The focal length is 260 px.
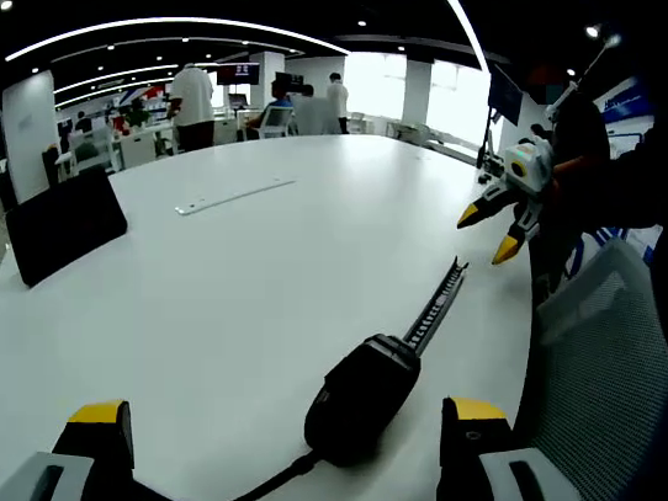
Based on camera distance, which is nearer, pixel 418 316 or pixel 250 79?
pixel 418 316

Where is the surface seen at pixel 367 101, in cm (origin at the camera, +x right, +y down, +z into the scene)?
(90.2, -357.0, 553.0)

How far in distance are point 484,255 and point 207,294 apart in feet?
1.50

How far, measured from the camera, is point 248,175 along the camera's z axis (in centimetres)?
67.7

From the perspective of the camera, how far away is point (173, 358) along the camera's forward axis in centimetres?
19.9

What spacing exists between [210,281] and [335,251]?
0.18 m

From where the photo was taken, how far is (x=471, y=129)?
4.55 metres

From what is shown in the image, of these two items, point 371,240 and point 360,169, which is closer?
point 371,240

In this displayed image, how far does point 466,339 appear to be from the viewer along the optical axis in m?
0.26

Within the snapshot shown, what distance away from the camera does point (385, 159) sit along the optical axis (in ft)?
3.29

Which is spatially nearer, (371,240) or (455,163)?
(371,240)

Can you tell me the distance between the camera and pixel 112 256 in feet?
1.05

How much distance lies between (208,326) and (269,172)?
54.8cm

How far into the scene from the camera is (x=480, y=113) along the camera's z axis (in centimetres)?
427.9

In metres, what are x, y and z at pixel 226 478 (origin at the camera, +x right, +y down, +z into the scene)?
(-0.071, 0.161, 0.121)

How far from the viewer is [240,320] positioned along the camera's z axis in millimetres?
254

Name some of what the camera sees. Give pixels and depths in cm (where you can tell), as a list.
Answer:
- black tape measure (362,396): 13.0 cm
- mesh chair (604,371)
- blade (435,308): 29.5 cm
- dark tablet (61,224)
- white table (202,284): 29.3 cm
- power strip (234,195): 54.5 cm

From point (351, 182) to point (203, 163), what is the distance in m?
0.54
